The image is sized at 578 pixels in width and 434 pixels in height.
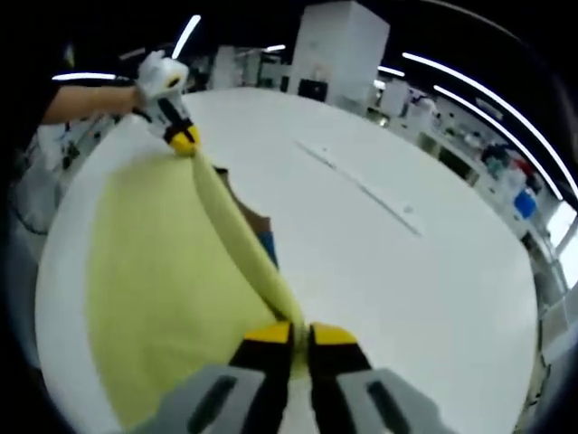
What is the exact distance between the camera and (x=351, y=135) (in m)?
0.518

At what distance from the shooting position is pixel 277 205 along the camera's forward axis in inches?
8.71

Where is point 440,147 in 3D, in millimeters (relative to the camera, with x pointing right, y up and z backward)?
(2254, 1126, -2066)

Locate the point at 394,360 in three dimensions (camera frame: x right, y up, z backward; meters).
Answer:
(0.084, -0.113, -0.101)

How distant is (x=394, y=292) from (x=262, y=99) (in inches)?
39.66

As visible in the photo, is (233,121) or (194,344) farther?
(233,121)

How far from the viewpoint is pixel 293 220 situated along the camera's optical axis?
0.679 ft

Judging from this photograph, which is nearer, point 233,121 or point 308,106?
point 233,121

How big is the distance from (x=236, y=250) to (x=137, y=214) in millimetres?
137

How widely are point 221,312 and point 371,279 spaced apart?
0.438 feet

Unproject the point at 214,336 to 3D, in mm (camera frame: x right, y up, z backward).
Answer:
(-49, -75, -97)

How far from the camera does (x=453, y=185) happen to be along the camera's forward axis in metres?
0.421

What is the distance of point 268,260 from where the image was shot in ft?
0.446

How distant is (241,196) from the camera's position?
0.742ft

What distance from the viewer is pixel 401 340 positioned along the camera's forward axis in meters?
0.114

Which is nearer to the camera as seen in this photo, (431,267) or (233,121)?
(431,267)

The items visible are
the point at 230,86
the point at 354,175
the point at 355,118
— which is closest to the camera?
the point at 354,175

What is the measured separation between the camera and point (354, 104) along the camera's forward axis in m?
2.442

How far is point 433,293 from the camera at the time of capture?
0.494 ft

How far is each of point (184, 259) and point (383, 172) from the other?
0.371m

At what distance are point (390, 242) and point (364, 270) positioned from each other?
6.2 centimetres

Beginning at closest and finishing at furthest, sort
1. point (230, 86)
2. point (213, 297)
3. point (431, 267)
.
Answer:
point (213, 297), point (431, 267), point (230, 86)

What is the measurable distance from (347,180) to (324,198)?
0.253 feet
